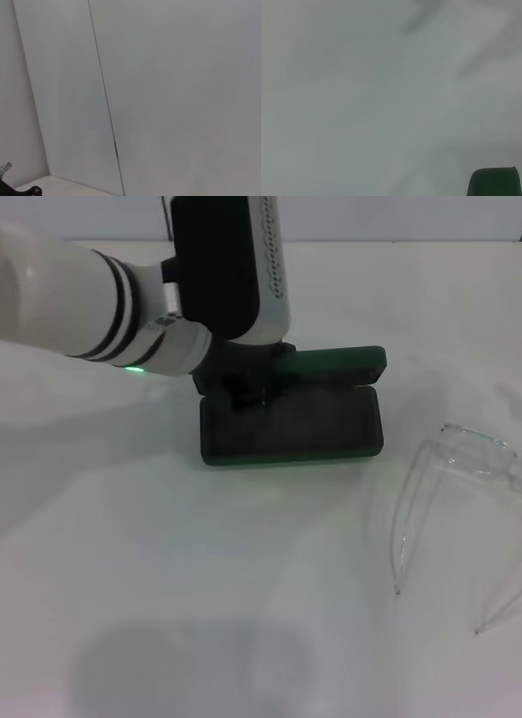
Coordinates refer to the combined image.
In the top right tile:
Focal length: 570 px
Q: What is the depth value of the spot at (346, 171)? Measure in cm. Just the number.
A: 36.9
Q: How far off is the spot at (424, 195) from the spot at (449, 2)? Measure in cm. Just the number.
A: 15.2
Q: Next, the distance between the spot at (402, 42) and the spot at (270, 40). Measure in cm. Just the number.
A: 13.0
Q: If I'm looking through this camera, how far away is the spot at (270, 40)? Measure in cm. Just the number.
A: 48.0
